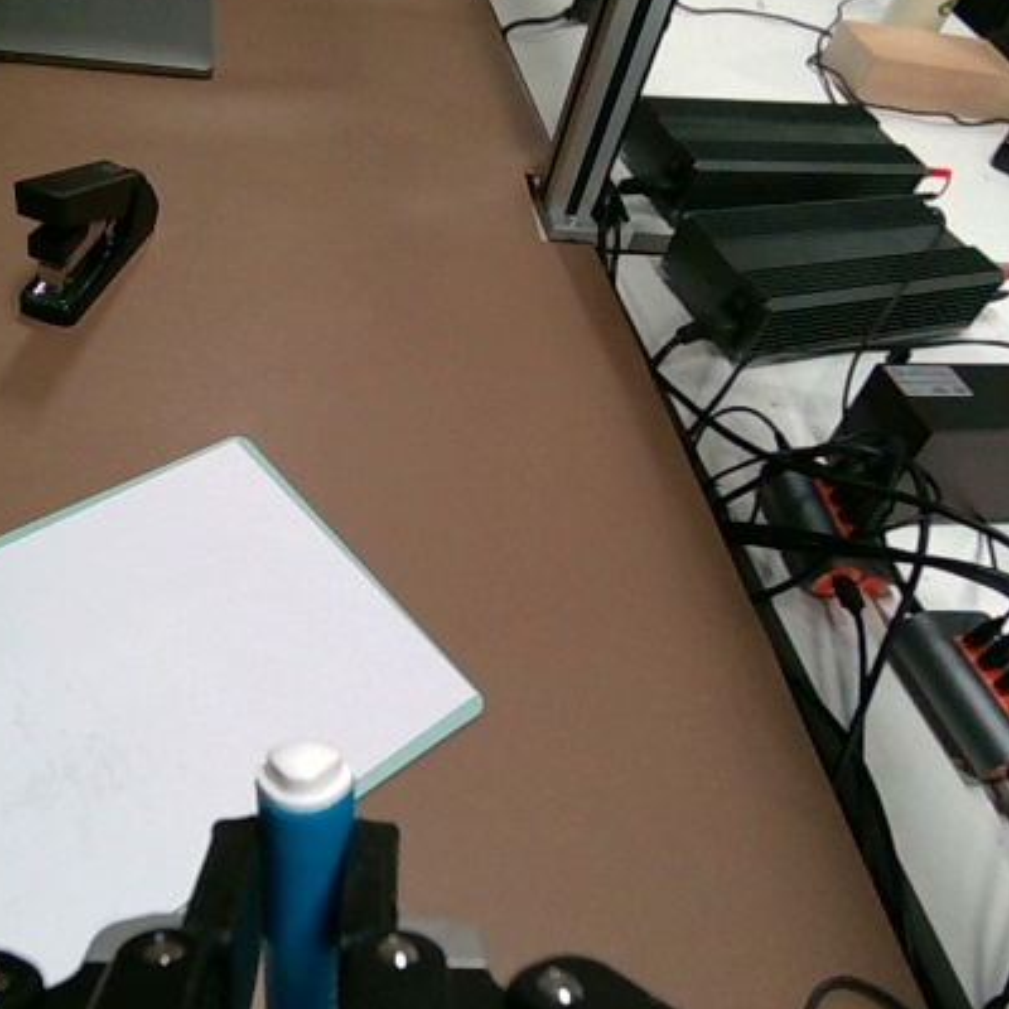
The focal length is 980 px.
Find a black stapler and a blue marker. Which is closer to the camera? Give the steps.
Black stapler: pixel (97, 210), depth ≈ 61.9 cm
Blue marker: pixel (303, 785), depth ≈ 14.6 cm
Depths: 14.6 < 61.9
Closer: blue marker
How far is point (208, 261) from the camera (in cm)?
69.5
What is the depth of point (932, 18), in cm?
117.0
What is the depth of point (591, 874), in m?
0.45
